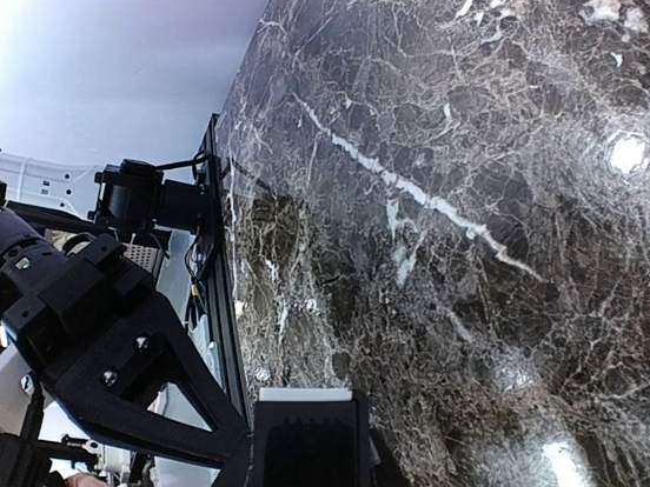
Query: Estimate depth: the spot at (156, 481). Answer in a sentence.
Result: Looking through the camera, the spot at (156, 481) is about 24.3 in away.
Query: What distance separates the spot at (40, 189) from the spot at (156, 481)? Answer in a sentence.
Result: The Euclidean distance from the spot at (40, 189) to the spot at (156, 481) measures 22.1 in.
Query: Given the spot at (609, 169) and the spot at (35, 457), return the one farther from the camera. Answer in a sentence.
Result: For the spot at (609, 169) versus the spot at (35, 457), the deeper object is the spot at (35, 457).
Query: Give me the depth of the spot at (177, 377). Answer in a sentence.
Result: From the viewpoint of this photo, the spot at (177, 377) is 6.9 in away.
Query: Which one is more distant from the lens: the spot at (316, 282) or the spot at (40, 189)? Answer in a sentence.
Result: Seen from the camera, of the spot at (316, 282) and the spot at (40, 189) the further one is the spot at (40, 189).
